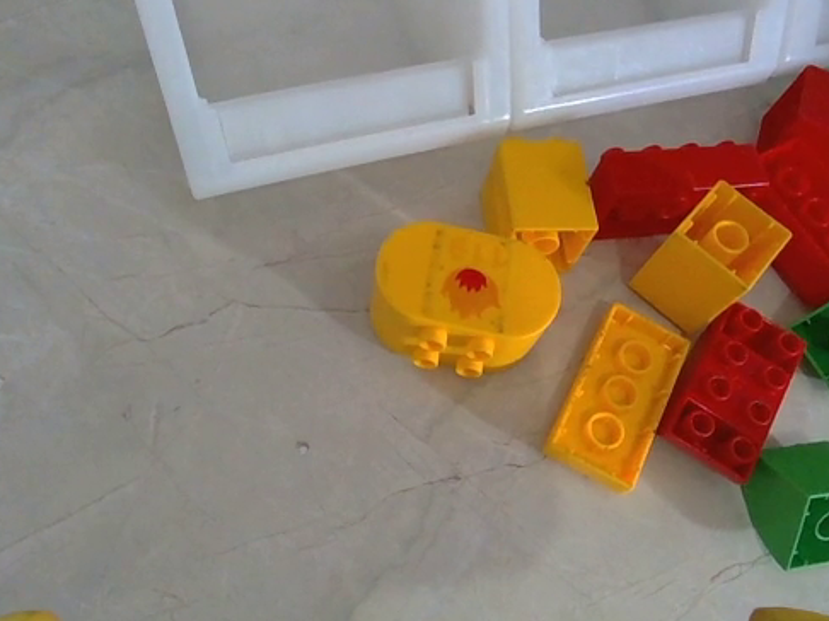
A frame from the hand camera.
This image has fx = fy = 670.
Query: When the green cube at (814, 502) and the yellow brick at (602, 434) are slid together sideways, which edge of the yellow brick at (602, 434) makes contact, right or left?
Result: Right
Query: If you numbered the green cube at (814, 502) and the yellow brick at (602, 434) from right to left, which would get number 1: the yellow brick at (602, 434) or the green cube at (814, 502)?
Result: The green cube
